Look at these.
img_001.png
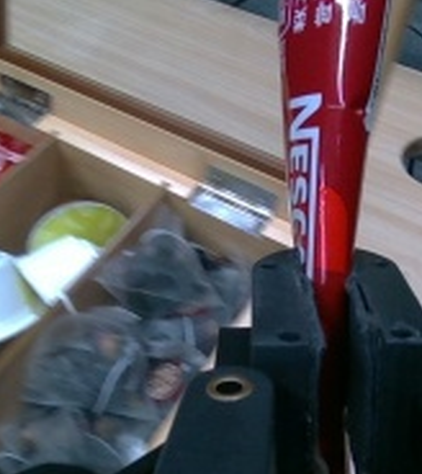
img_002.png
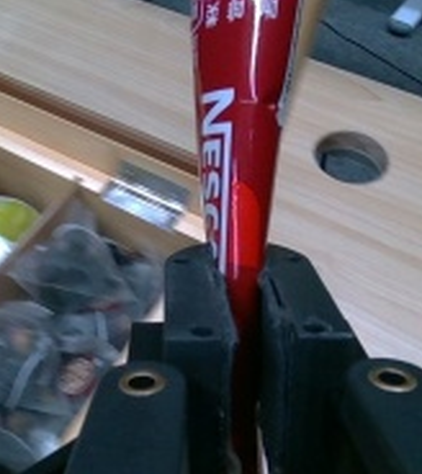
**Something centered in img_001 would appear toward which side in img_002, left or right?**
Left

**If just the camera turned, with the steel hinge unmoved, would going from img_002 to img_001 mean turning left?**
Yes

